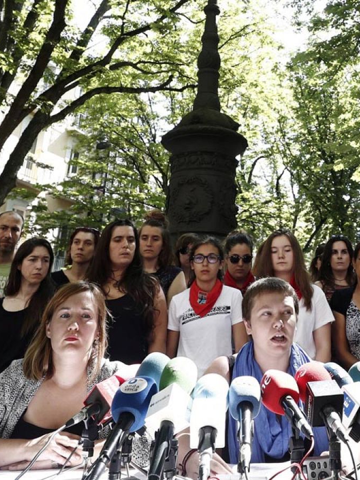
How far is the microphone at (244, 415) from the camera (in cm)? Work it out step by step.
Edge pixels: (244, 376), (244, 479)
Physical span parallel to the image plane ≈ 33.4 cm
Span in the image = 479 - 376 = 103 px
Focal length ≈ 480 px
Distance from the camera = focal length · physical span / span in the image = 480 · 33.4 / 103 = 155.7 cm
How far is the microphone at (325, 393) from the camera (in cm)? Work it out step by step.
Edge pixels: (315, 361), (340, 441)
Physical span parallel to the image plane ≈ 26.2 cm
Span in the image = √((340 - 315)² + (441 - 361)²) = 84 px
Distance from the camera = focal length · physical span / span in the image = 480 · 26.2 / 84 = 149.7 cm
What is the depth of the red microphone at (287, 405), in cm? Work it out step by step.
Edge pixels: (284, 372), (307, 439)
Physical span parallel to the image plane ≈ 24.3 cm
Span in the image = √((307 - 284)² + (439 - 372)²) = 71 px
Distance from the camera = focal length · physical span / span in the image = 480 · 24.3 / 71 = 164.3 cm
